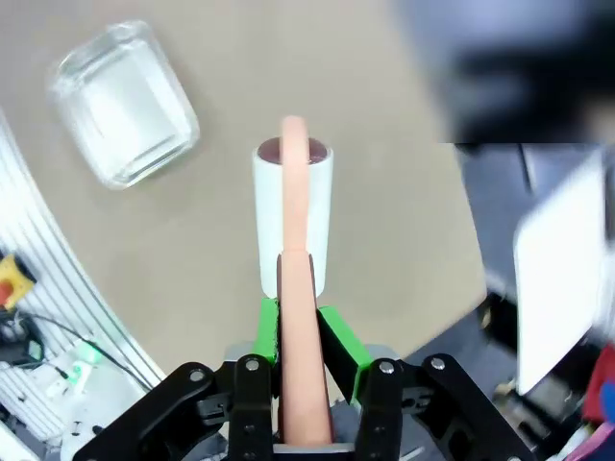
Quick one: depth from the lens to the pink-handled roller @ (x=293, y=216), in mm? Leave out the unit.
162
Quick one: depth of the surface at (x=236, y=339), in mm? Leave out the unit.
516
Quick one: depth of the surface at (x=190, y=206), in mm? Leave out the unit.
447
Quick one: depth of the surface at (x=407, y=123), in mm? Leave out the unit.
508
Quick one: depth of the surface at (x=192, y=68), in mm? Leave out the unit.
401
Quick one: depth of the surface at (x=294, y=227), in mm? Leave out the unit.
163
